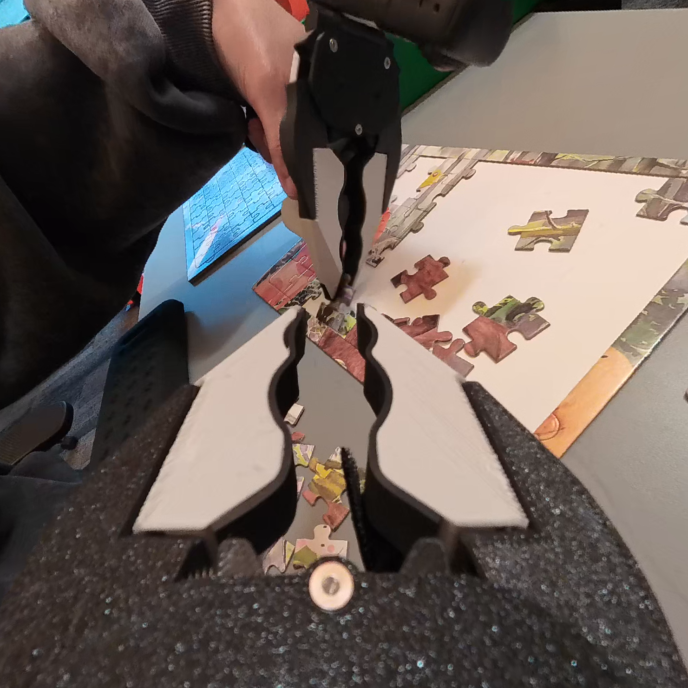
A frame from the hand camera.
- So how far away from us is point [537, 475] in this picture? Report lengths in mm. Digits only.
= 72
- Estimate, in the real 3D scene, the distance from point [537, 475] to point [28, 170]. Report lengths in mm. Digits only.
= 342
- What is the distance between the camera and point [484, 430]? Report lengths in mm. Digits only.
= 81
- How far from the camera would you say point [199, 355] is? Report lengths in mm. Digits only.
= 356
- is point [28, 170] further away than 500 mm from cam
Reply YES or NO.
= NO.
- how far is point [256, 464] from point [199, 355] in real life
Report lengths in mm. Digits only.
= 308
- Estimate how far point [387, 393] lies from point [484, 430] in the physical scene. Report lengths in mm. Digits only.
= 24
- How far does the camera sit from point [256, 464]? Report lengths in mm. Digits only.
= 73
